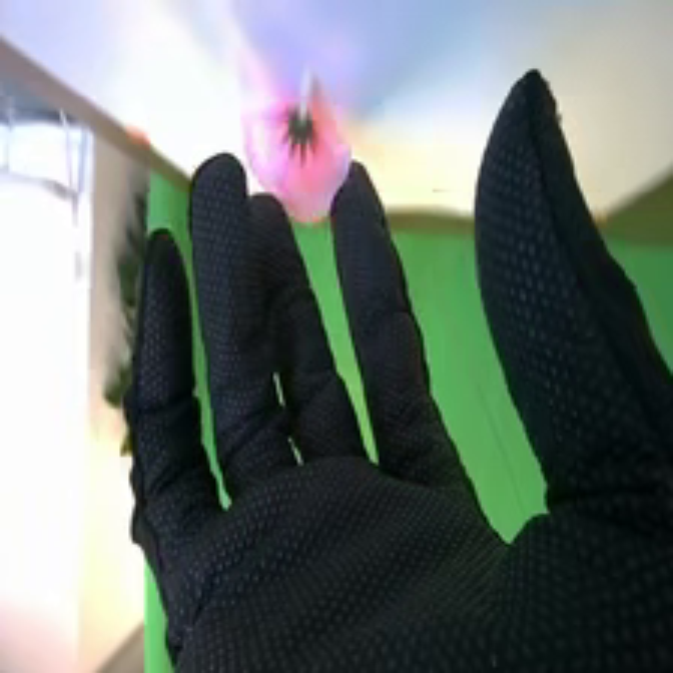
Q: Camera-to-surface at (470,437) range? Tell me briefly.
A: Estimated at 0.65 m.
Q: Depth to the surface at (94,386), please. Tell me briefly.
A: Around 2.76 m.
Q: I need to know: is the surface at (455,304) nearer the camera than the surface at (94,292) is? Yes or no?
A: yes
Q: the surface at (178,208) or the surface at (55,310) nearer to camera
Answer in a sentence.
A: I'd say the surface at (178,208).
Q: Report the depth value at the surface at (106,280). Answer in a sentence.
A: That's 2.79 m.
